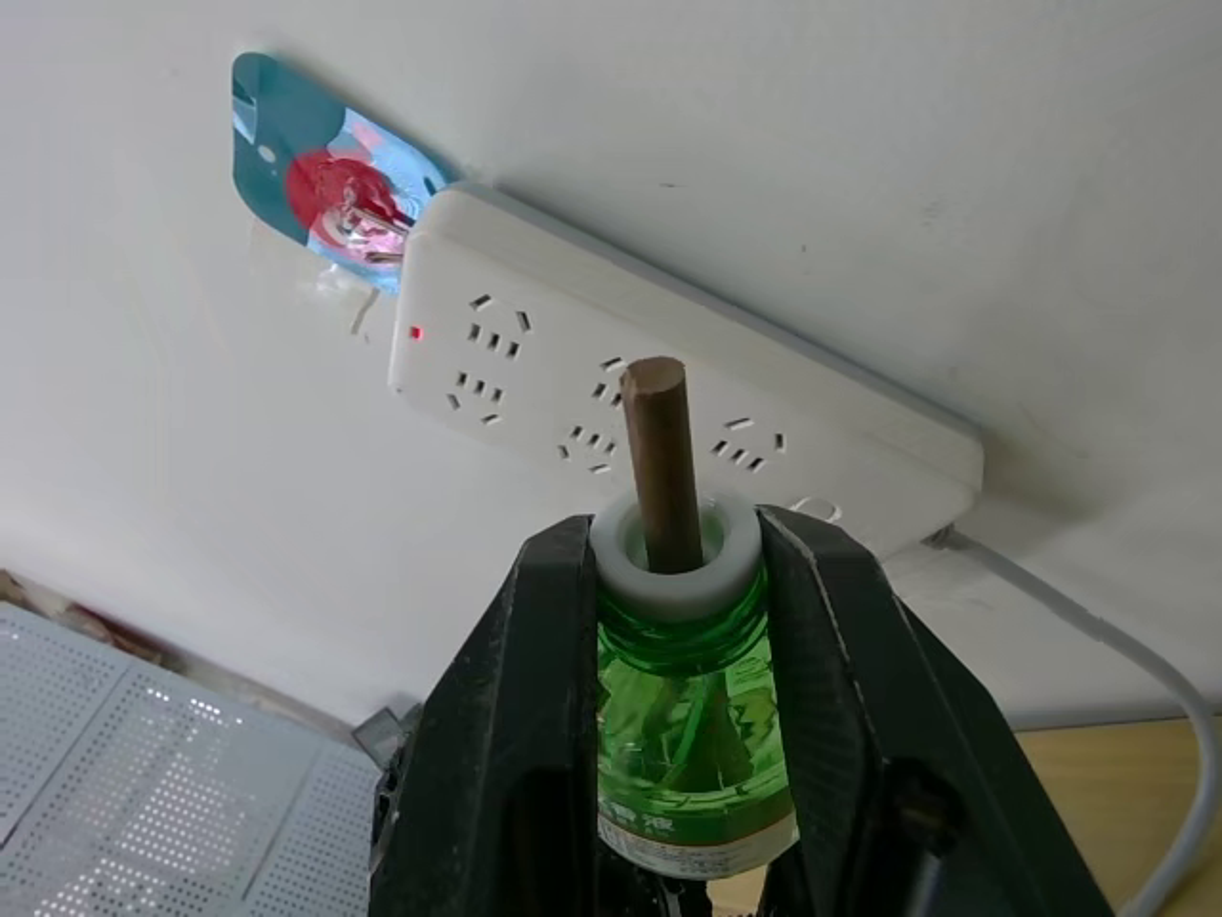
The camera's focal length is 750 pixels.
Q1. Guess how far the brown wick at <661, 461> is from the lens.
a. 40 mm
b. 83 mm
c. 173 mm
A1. b. 83 mm

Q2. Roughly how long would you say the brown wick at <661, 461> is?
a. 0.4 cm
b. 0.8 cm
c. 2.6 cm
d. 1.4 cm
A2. c. 2.6 cm

